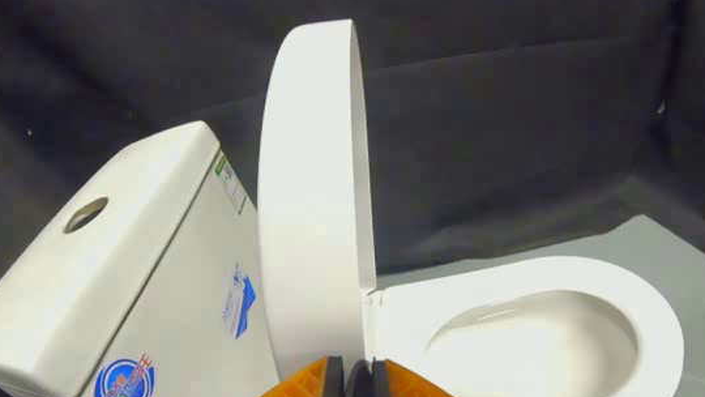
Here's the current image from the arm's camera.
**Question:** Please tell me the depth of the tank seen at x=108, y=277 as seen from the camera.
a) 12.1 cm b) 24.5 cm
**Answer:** b)

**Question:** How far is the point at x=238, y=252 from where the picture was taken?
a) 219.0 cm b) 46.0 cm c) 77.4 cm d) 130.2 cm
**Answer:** b)

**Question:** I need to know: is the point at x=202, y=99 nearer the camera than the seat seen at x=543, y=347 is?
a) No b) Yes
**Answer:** a)

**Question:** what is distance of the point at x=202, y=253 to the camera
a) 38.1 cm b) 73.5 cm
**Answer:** a)

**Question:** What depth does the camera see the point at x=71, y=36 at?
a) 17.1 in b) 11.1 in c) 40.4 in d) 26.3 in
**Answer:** d)

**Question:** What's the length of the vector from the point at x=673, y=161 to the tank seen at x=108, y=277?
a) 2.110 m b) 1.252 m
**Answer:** b)

